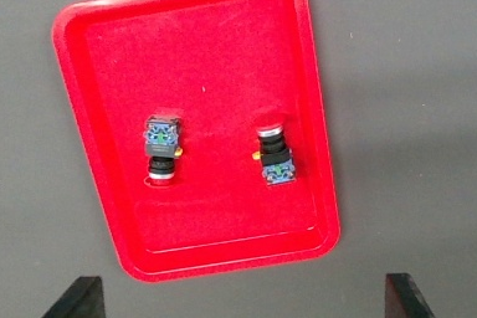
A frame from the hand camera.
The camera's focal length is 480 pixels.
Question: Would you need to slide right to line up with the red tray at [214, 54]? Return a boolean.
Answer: false

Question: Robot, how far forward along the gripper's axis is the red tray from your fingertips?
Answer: approx. 14.8 inches

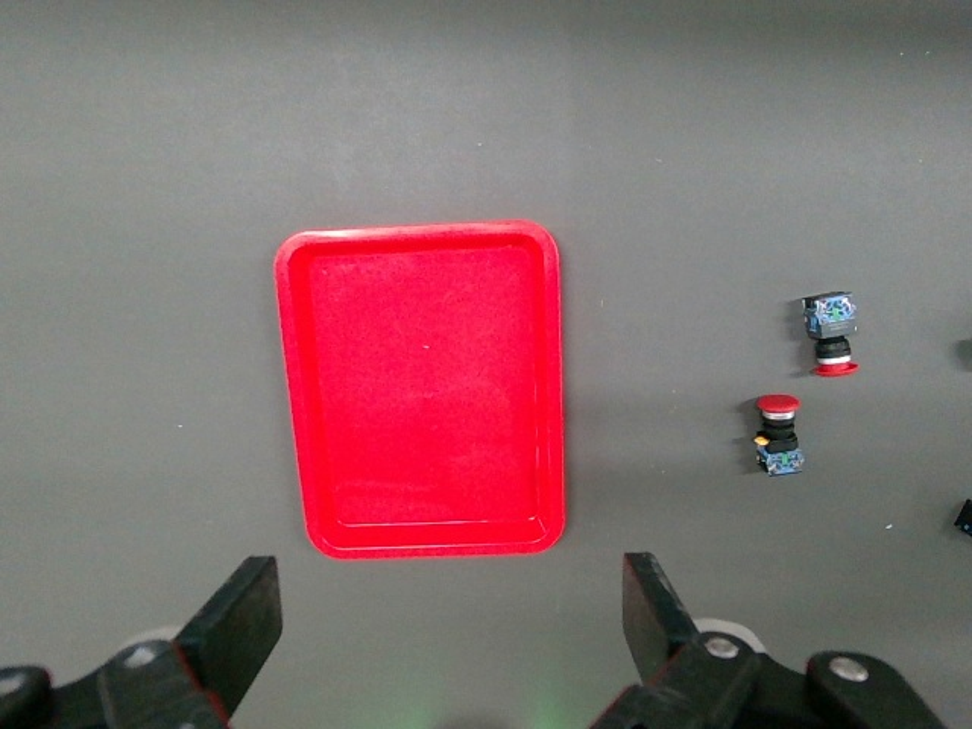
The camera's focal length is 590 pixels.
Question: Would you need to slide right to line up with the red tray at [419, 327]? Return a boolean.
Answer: false

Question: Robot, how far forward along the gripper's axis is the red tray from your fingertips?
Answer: approx. 16.9 inches

